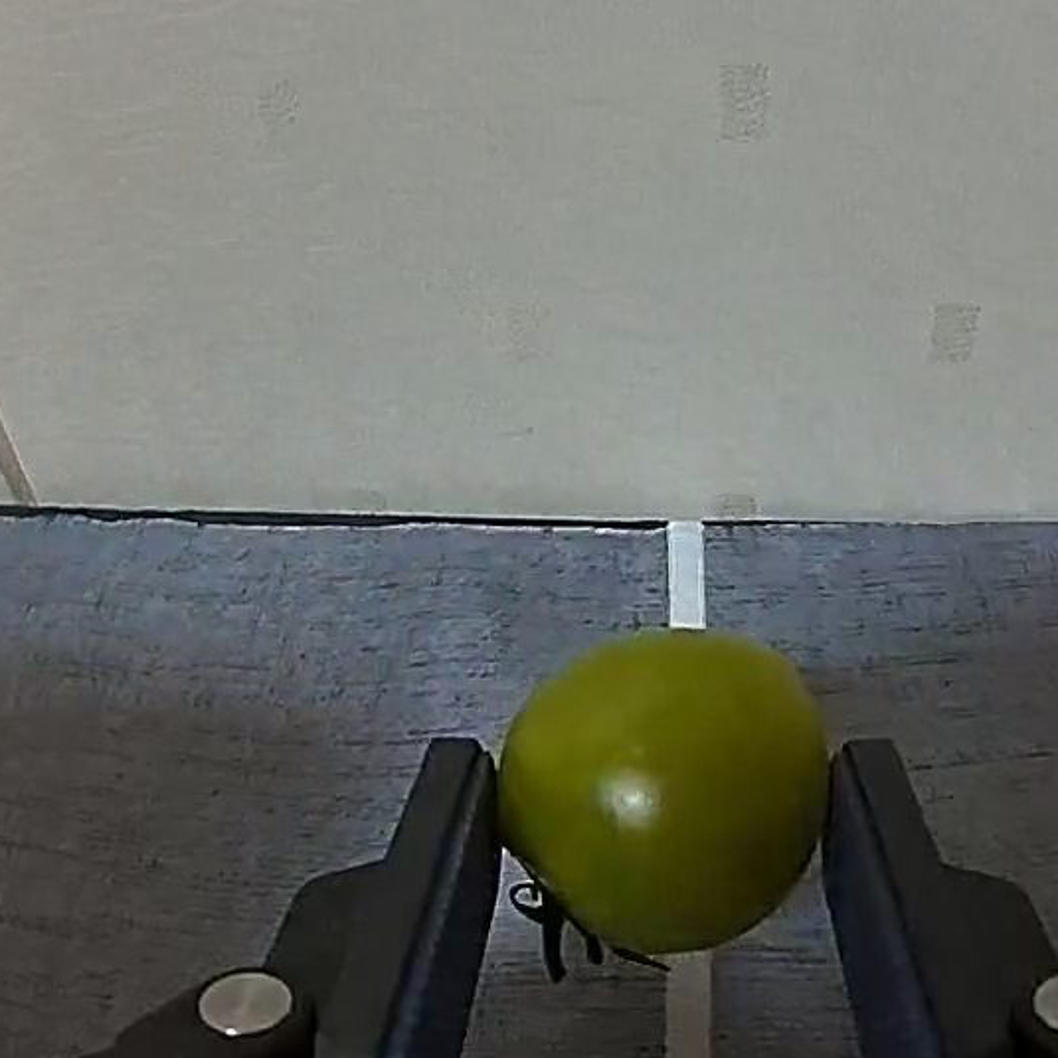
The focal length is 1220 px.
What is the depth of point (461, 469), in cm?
21.6
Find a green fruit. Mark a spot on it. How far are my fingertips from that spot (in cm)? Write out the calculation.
Where the fingertips would meet: pixel (675, 786), depth ≈ 12.9 cm
Green fruit: pixel (659, 792), depth ≈ 10.3 cm
Ahead = object depth - fingertip depth = 10.3 - 12.9 = -2.6 cm
Right of the fingertips ≈ -0.2 cm
Down from the fingertips ≈ -0.7 cm
Straight-line distance = √(ahead² + right² + down²) = √((-2.6)² + (-0.2)² + (-0.7)²) = 2.7 cm
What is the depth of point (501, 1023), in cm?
14.5
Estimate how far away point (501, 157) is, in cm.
17.7
